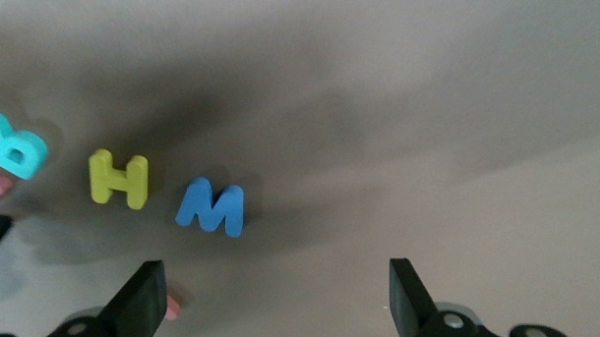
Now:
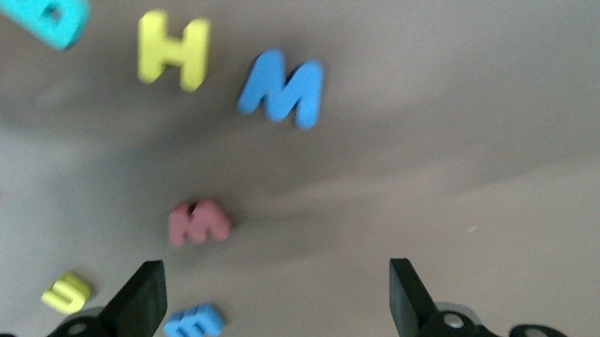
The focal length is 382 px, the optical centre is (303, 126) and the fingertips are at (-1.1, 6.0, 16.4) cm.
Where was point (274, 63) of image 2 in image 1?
[202, 189]
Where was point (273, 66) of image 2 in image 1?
[202, 192]
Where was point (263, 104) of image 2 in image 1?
[197, 219]
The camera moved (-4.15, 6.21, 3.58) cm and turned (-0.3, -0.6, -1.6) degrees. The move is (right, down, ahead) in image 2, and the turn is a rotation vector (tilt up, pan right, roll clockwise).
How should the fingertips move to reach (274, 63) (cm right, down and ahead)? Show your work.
Same point in image 1: (202, 189)
Lens distortion: small
Without the rotation = (202, 189) rotated by (0.3, 0.6, 1.6) degrees = (205, 184)
Shift in y = 184 - 63 = 121 px
Pixels from centre = 184 - 126 = 58 px
Depth = (focal length * move down - pixels from centre * move ahead) / shift = (382 * 6.21 - 58 * 3.58) / 121 = (2372.22 - 207.64) / 121 = 2164.58 / 121 = 17.9 cm
Right of the camera = (x - centre x) * depth / focal length = (274 - 303) * 17.9 / 382 = -1.4 cm
Down from the camera = (y - centre y) * depth / focal length = (63 - 126) * 17.9 / 382 = -3.0 cm
From the fingertips = (right, down, depth) - fingertips = (-1.4, -3.0, 17.9) - (-1.1, 6.0, 16.4) = (-0.3, -9.0, 1.5) cm
Between the fingers? no
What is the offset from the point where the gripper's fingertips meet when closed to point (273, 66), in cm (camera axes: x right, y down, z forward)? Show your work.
Same point in image 1: (202, 192)
Lens distortion: small
Without the rotation = (202, 192) rotated by (0.3, 0.6, 1.6) degrees = (205, 187)
Shift in y = 187 - 66 = 121 px
Pixels from centre = 187 - 126 = 61 px
Depth = (focal length * move down - pixels from centre * move ahead) / shift = (382 * 6.21 - 61 * 3.58) / 121 = (2372.22 - 218.38) / 121 = 2153.84 / 121 = 17.8 cm
Right of the camera = (x - centre x) * depth / focal length = (273 - 303) * 17.8 / 382 = -1.4 cm
Down from the camera = (y - centre y) * depth / focal length = (66 - 126) * 17.8 / 382 = -2.8 cm
From the fingertips = (right, down, depth) - fingertips = (-1.4, -2.8, 17.8) - (-1.1, 6.0, 16.4) = (-0.3, -8.8, 1.4) cm
Between the fingers? no
